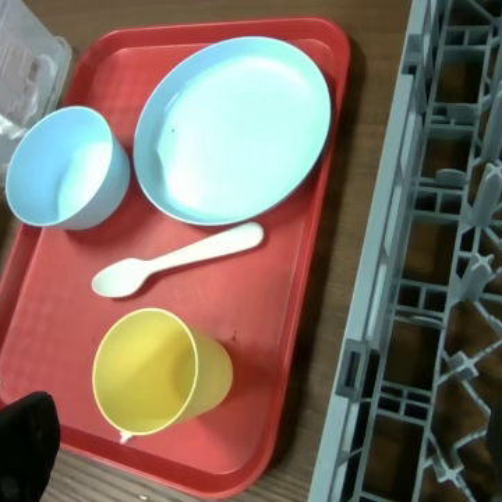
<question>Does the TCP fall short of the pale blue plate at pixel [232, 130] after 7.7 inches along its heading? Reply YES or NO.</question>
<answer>YES</answer>
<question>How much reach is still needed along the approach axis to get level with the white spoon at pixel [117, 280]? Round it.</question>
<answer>27 centimeters</answer>
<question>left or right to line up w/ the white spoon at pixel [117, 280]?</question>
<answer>left</answer>
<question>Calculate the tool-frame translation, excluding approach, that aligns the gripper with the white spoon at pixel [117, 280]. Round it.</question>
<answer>14 centimeters to the left / 12 centimeters down</answer>
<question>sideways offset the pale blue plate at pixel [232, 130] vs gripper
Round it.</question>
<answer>4 centimeters to the left</answer>
